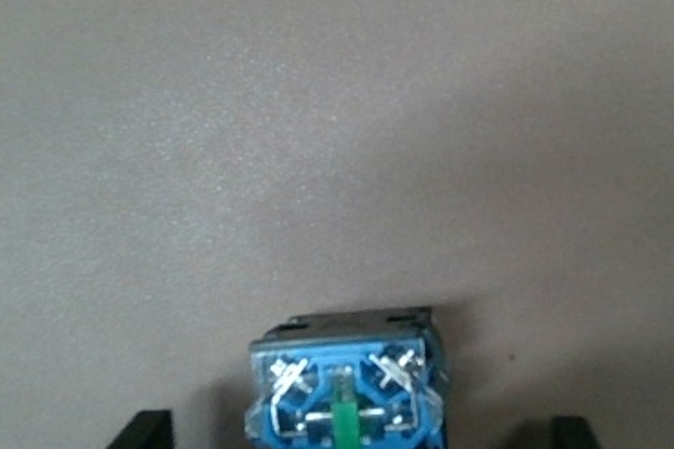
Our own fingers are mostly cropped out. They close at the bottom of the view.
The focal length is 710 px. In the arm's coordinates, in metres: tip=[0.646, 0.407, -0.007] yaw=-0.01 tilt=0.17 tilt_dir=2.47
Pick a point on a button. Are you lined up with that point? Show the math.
Button: at (344, 420)
Going straight down, the gripper lands at: (368, 435)
Offset right in the image ≈ 0.002 m
Offset up in the image ≈ 0.015 m
Image right, in the arm's axes = (cos(yaw), sin(yaw)) = (cos(-0.01), sin(-0.01)) = (1.000, -0.010)
Image up, in the arm's axes = (-sin(yaw), cos(yaw)) = (0.010, 1.000)
Move = offset right * image right + offset up * image up = 0.002 * (1.000, -0.010) + 0.015 * (0.010, 1.000) = (0.002, 0.015) m
Goal = tip + move = (0.646, 0.407) + (0.002, 0.015) = (0.648, 0.422) m
Length of the move = sqrt(0.002^2 + 0.015^2) = 0.015 m
Lined up (within 0.02 m)? 0.015 < 0.02, so yes
